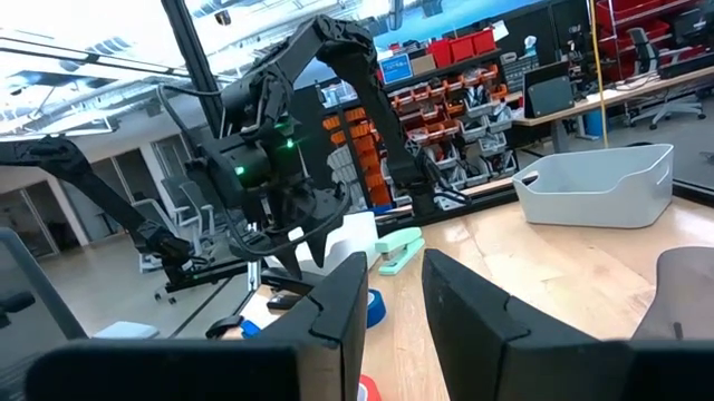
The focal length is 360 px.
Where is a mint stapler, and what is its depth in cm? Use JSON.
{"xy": [397, 245], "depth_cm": 60.4}
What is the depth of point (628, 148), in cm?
56.3
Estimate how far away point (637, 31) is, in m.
3.612
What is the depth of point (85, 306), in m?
3.712
